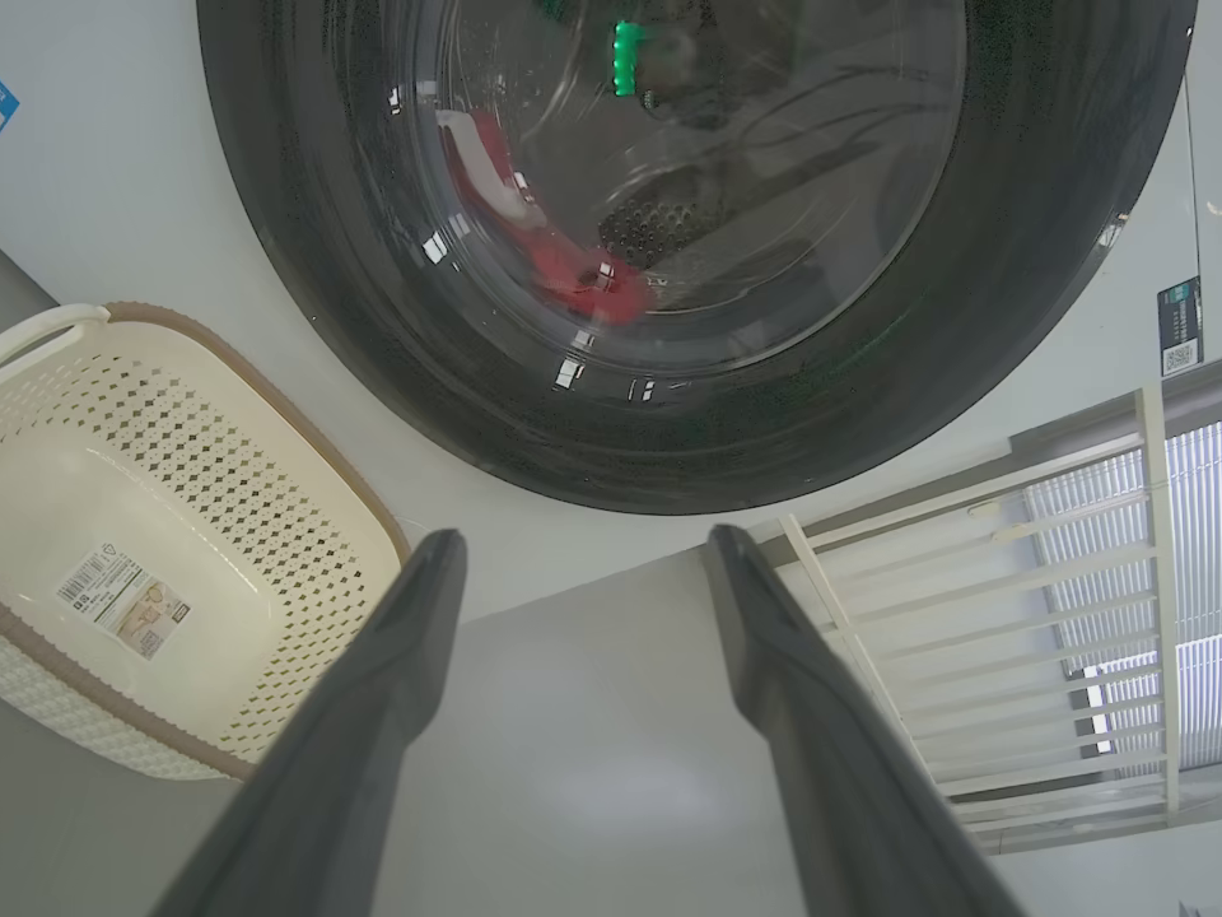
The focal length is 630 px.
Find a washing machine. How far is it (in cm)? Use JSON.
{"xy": [671, 265], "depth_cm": 45.5}
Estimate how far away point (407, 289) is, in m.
0.403
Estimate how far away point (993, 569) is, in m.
1.458
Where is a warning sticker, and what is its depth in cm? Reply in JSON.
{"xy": [111, 590], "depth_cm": 43.1}
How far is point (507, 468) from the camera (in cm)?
44.9
